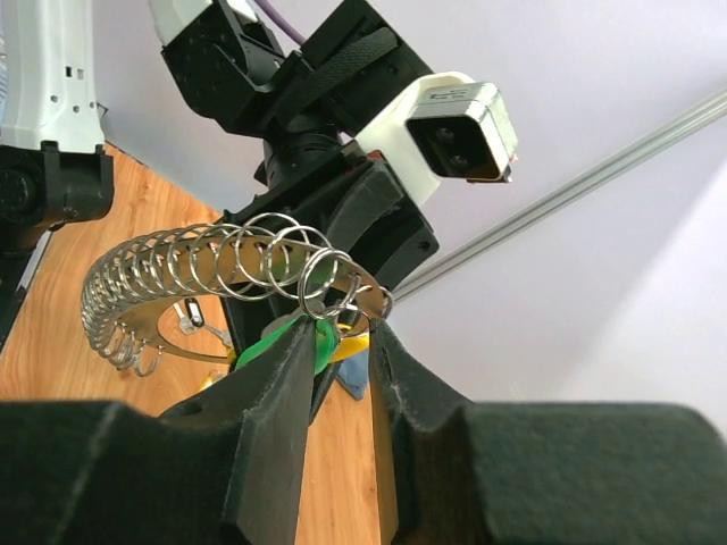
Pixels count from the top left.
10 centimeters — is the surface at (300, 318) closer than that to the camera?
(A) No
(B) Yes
(A)
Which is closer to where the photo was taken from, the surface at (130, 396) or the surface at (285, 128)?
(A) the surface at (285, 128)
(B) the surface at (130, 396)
(A)
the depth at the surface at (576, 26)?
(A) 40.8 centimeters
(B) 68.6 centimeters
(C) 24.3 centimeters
(B)
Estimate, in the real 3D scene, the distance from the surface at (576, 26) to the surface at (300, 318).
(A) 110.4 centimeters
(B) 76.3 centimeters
(B)
